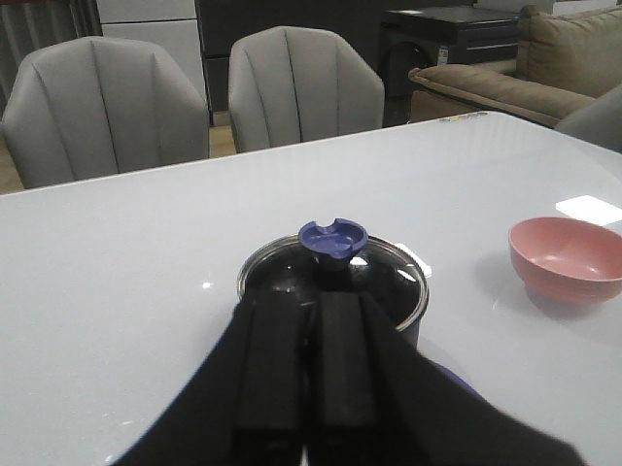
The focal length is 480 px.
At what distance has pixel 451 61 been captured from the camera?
6.644ft

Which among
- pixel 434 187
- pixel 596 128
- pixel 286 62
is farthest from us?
pixel 286 62

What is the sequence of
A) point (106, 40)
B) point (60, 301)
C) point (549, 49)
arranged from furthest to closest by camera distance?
point (549, 49) → point (106, 40) → point (60, 301)

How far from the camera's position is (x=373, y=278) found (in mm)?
428

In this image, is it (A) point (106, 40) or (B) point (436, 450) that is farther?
(A) point (106, 40)

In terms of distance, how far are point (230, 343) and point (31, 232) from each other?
0.73m

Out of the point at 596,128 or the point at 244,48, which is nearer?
the point at 596,128

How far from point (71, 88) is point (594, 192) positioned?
1185 mm

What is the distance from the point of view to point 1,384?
0.45m

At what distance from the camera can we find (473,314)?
0.52 metres

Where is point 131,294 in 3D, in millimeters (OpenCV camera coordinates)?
(-212, 98, 564)

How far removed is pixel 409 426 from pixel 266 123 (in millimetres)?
1367

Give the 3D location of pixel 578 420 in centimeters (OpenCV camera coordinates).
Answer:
(22.3, 17.5, 40.2)

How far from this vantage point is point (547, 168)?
86.6cm

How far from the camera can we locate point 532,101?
5.063 ft

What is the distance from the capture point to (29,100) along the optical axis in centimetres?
113.9

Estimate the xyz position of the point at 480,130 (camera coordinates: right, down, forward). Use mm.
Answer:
(373, -179, 1059)

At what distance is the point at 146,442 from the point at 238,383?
17 mm

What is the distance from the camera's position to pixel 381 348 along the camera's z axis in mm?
86

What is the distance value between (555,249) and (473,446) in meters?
0.59

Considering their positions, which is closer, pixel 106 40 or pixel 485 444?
pixel 485 444

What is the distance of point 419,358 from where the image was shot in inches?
3.24

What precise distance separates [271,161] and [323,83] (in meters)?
0.59
